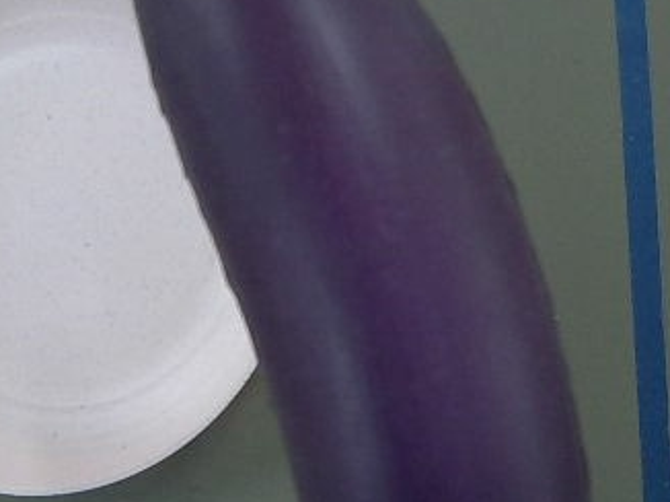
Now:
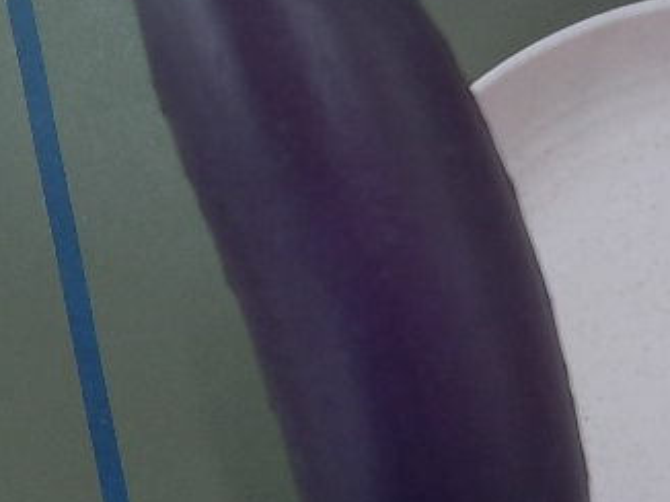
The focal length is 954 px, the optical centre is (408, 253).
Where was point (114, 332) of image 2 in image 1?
out of view
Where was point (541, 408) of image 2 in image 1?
on the gripper
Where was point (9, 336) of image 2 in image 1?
out of view
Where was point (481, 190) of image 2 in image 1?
on the gripper
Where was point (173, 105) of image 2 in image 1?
on the gripper
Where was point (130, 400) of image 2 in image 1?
out of view
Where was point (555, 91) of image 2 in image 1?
out of view
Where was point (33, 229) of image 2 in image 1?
out of view
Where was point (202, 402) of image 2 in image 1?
out of view
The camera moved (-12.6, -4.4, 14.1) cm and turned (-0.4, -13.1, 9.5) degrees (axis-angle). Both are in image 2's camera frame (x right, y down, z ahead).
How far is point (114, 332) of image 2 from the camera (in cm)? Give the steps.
Match in image 1: out of view, so can't triangulate
Estimated depth ≈ 31.4 cm
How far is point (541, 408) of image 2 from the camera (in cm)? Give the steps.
Match in image 1: it moves with the camera, so can't triangulate
Estimated depth ≈ 10.8 cm
